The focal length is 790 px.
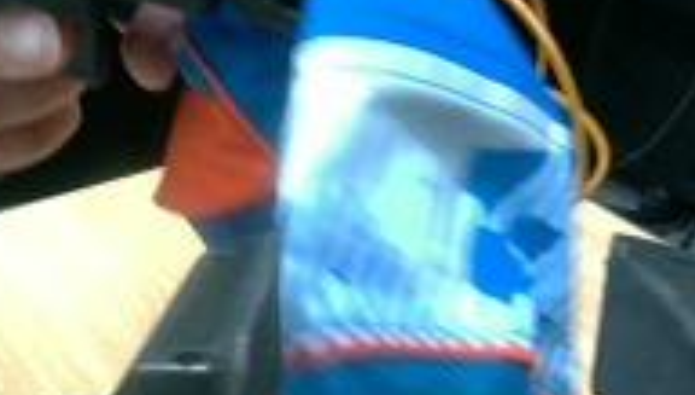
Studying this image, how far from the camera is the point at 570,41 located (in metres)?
1.625

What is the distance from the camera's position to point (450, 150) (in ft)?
0.445

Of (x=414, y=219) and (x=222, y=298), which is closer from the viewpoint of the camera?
(x=222, y=298)

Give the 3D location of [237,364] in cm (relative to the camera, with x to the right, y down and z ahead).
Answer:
(-1.1, 1.7, 7.9)

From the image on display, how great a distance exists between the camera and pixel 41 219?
2.005 ft

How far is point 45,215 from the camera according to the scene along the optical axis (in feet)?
2.018

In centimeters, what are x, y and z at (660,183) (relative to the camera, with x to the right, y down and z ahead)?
(68.9, -3.0, 172.3)

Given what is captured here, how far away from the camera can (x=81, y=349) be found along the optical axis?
0.485 meters

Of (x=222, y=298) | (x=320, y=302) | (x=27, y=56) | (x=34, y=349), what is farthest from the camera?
(x=34, y=349)

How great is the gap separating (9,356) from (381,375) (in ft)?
1.374

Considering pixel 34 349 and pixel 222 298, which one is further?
pixel 34 349

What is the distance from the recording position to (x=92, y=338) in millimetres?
494

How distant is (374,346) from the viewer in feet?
0.407

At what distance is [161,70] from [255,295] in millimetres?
101

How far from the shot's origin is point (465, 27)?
0.463ft

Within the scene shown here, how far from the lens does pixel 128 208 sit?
2.070 ft

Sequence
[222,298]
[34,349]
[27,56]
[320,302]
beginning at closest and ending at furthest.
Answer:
[222,298] < [320,302] < [27,56] < [34,349]

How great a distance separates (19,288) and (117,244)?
7.6 centimetres

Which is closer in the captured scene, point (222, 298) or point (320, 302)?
point (222, 298)

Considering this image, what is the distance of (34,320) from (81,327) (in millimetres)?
33

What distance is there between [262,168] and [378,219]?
5.9 centimetres

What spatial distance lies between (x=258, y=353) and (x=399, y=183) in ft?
0.171

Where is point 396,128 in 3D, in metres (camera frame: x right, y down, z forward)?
(0.008, -0.011, 0.132)
